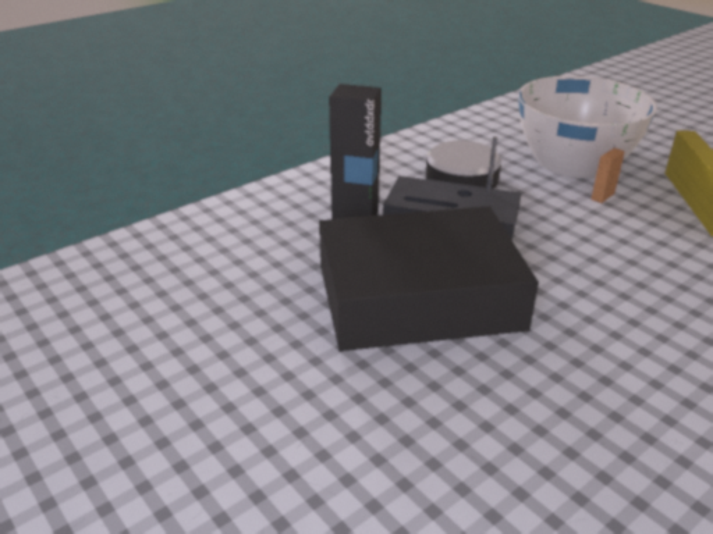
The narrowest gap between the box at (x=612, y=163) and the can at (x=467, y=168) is 0.103 m.
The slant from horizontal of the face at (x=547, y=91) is 80 degrees.
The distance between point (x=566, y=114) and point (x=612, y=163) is 0.170 m.
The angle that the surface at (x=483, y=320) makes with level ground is 90 degrees.
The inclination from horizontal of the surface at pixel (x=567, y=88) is 81 degrees.
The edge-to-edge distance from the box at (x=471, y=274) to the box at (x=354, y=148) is 0.061 m.
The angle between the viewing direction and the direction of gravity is 55 degrees.
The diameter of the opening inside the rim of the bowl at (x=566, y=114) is 0.149 m.
